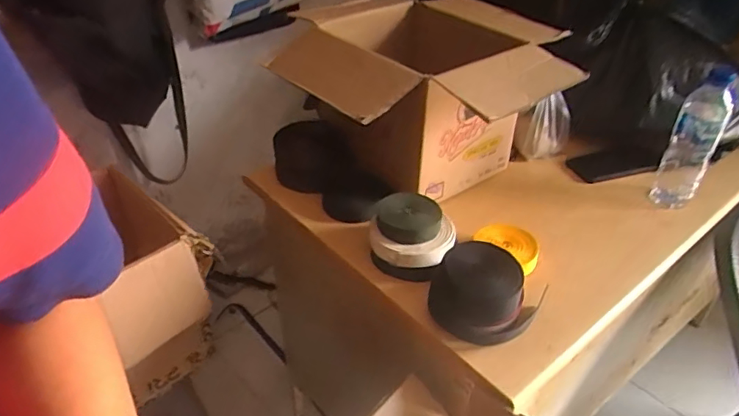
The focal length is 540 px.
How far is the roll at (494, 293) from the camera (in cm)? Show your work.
Opposite edges: (438, 266), (529, 325)
Physical size ≈ 13.7 cm
Size in the image = √((529 − 438)² + (325 − 266)²) = 108 px
Distance from the camera = focal length × physical size ÷ size in the image = 540 × 13.7 ÷ 108 = 68.5 cm
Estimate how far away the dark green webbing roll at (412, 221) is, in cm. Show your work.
Opposite edges: (373, 218), (442, 218)
Physical size ≈ 9.8 cm
Size in the image = 442 − 373 = 69 px
Distance from the camera = focal length × physical size ÷ size in the image = 540 × 9.8 ÷ 69 = 76.7 cm
